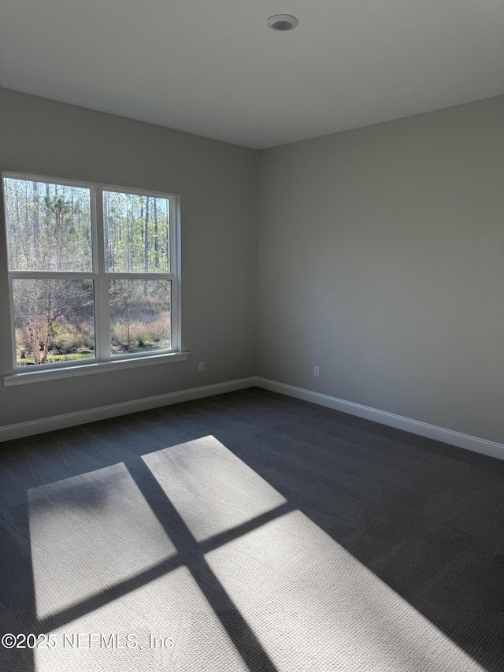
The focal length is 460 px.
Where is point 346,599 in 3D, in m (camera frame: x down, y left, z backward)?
(1.17, -0.42, -2.03)

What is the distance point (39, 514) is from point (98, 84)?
115 inches

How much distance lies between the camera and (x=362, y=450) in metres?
3.68

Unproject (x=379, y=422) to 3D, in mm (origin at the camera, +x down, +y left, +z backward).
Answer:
(816, -1206, -4312)

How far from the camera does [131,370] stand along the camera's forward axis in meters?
4.43

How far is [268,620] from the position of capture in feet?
6.29

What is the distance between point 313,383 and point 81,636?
3.46 meters

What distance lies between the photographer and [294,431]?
4086mm

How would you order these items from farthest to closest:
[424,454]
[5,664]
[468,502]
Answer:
[424,454]
[468,502]
[5,664]

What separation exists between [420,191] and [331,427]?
2199 mm

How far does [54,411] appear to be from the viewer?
3971 mm

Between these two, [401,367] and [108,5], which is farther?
[401,367]

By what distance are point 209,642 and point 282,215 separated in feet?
13.6

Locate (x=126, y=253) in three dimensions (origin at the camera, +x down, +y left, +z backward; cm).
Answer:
(-78, 118, -429)

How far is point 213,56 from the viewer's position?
279cm

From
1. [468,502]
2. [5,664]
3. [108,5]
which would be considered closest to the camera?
[5,664]

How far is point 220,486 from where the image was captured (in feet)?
10.00

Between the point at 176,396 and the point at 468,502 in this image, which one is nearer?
the point at 468,502

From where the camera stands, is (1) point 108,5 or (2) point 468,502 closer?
(1) point 108,5

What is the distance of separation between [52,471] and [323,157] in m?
3.72

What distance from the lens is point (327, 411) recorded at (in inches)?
183

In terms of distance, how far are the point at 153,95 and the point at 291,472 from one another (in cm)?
299

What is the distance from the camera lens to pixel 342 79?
10.2 ft
